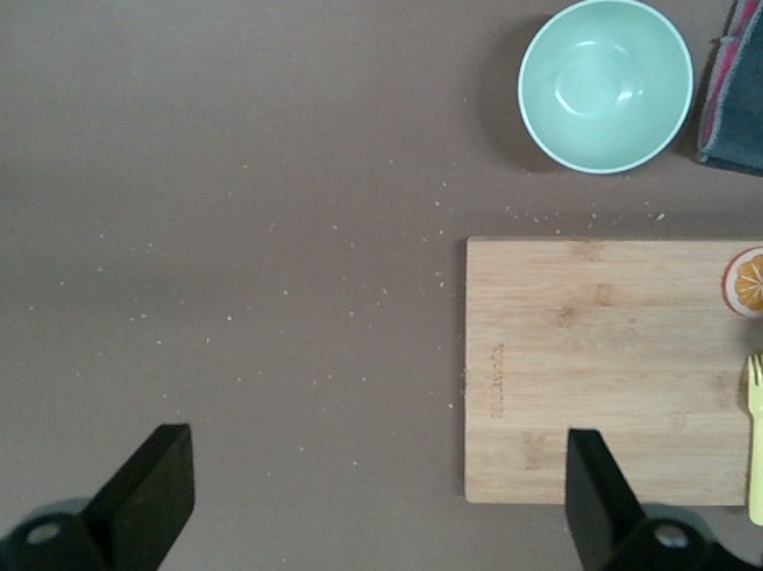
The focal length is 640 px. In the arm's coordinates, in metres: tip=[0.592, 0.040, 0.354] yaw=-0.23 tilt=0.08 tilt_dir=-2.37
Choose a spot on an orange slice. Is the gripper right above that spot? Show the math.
Orange slice: pixel (760, 283)
Spot straight below the gripper: (429, 206)
Offset right in the image ~ 0.261 m
Offset up in the image ~ -0.061 m
Image right, in the arm's axes = (cos(yaw), sin(yaw)) = (cos(-0.23), sin(-0.23)) = (0.974, -0.228)
Image up, in the arm's axes = (-sin(yaw), cos(yaw)) = (0.228, 0.974)
Move = offset right * image right + offset up * image up = 0.261 * (0.974, -0.228) + (-0.061) * (0.228, 0.974) = (0.240, -0.119) m
Goal = tip + move = (0.592, 0.040) + (0.240, -0.119) = (0.832, -0.079) m
Distance to move = sqrt(0.240**2 + (-0.119)**2) = 0.268 m
Lined up (within 0.02 m)? 0.268 >= 0.02, so no
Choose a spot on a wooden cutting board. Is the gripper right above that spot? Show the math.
Wooden cutting board: pixel (611, 337)
Spot straight below the gripper: (429, 206)
Offset right in the image ~ 0.146 m
Offset up in the image ~ -0.106 m
Image right, in the arm's axes = (cos(yaw), sin(yaw)) = (cos(-0.23), sin(-0.23)) = (0.974, -0.228)
Image up, in the arm's axes = (-sin(yaw), cos(yaw)) = (0.228, 0.974)
Move = offset right * image right + offset up * image up = 0.146 * (0.974, -0.228) + (-0.106) * (0.228, 0.974) = (0.118, -0.137) m
Goal = tip + move = (0.592, 0.040) + (0.118, -0.137) = (0.710, -0.097) m
Distance to move = sqrt(0.118**2 + (-0.137)**2) = 0.181 m
Lined up (within 0.02 m)? 0.181 >= 0.02, so no
